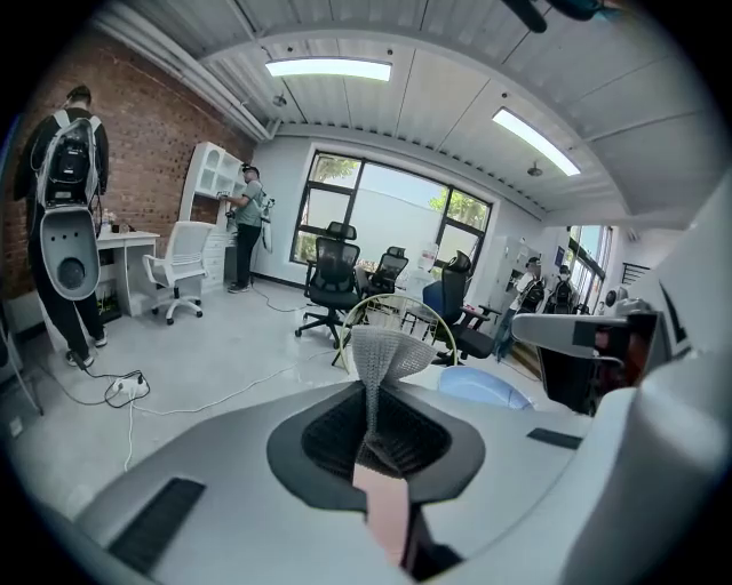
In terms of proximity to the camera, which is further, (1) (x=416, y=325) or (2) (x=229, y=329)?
(1) (x=416, y=325)

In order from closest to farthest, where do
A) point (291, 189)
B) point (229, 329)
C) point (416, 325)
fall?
1. point (229, 329)
2. point (416, 325)
3. point (291, 189)

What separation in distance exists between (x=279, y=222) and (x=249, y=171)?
0.971m

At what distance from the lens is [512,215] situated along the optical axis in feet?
8.245

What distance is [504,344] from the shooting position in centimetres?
204.2

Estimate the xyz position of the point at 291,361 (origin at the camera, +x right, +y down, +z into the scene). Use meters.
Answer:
(-0.589, 0.505, 1.206)

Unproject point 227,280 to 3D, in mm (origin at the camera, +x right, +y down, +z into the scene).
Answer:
(-2240, -238, 2292)

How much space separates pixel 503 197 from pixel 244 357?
4.267 metres

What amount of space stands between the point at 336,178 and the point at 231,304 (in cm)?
261.9

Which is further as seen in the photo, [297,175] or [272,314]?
[297,175]

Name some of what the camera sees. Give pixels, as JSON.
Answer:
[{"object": "cloth", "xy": [383, 349]}, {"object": "pink plate", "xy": [383, 509]}]

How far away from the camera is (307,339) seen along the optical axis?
1.543m

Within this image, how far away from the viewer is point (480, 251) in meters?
2.925

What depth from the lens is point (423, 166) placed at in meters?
2.377

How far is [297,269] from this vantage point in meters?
2.881

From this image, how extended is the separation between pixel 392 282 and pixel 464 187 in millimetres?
2234

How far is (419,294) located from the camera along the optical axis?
256.0cm

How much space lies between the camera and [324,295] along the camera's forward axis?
1.534 metres
